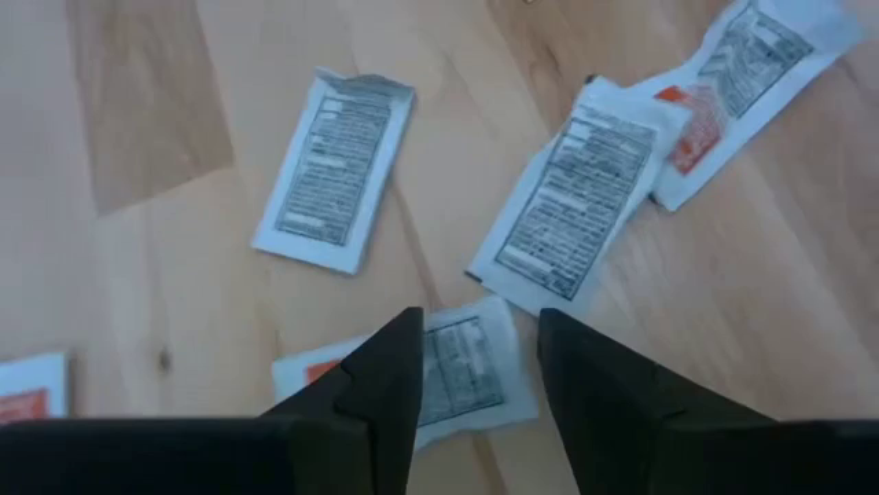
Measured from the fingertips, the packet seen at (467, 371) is 0.5in away.
